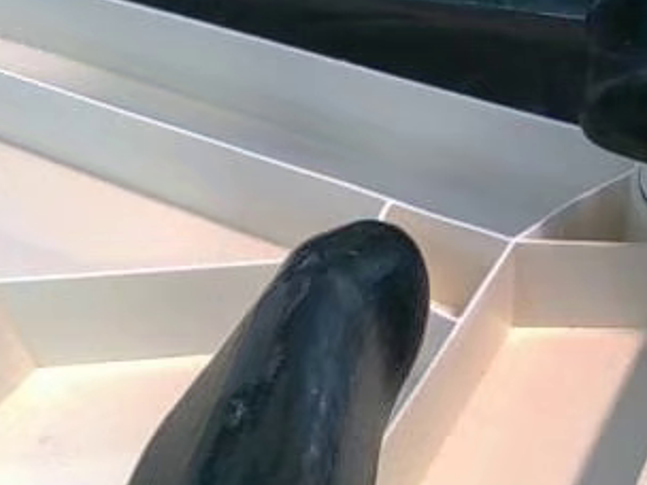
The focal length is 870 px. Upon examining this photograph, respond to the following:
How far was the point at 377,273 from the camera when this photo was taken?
0.285 feet

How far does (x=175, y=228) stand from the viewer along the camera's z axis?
0.270 m

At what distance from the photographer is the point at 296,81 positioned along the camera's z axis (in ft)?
0.908

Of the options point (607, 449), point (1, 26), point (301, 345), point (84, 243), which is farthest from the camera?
point (1, 26)

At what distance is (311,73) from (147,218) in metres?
0.067

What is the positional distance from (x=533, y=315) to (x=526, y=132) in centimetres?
5.4

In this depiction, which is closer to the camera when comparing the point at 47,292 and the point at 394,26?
the point at 47,292

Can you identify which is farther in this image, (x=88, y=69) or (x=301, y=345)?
(x=88, y=69)

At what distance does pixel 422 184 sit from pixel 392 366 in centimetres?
18.0

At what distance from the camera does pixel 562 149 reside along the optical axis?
236 millimetres

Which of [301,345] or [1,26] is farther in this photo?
[1,26]

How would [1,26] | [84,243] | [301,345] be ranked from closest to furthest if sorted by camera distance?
[301,345]
[84,243]
[1,26]

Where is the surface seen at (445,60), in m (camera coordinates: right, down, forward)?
(0.046, -0.068, 0.315)

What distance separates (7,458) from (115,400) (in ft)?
0.087

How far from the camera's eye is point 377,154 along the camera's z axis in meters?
0.272

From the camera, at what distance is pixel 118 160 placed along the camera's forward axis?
0.283m

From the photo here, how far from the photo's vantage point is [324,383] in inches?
2.71

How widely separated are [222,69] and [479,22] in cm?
9.9

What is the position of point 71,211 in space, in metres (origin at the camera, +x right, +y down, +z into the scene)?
(-0.075, -0.010, 0.276)

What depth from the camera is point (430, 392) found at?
0.191 meters

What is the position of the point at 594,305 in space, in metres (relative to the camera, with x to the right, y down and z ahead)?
(0.070, 0.017, 0.214)

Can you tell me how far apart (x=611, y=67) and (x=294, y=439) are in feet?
0.588

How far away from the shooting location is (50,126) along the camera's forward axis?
0.971 ft
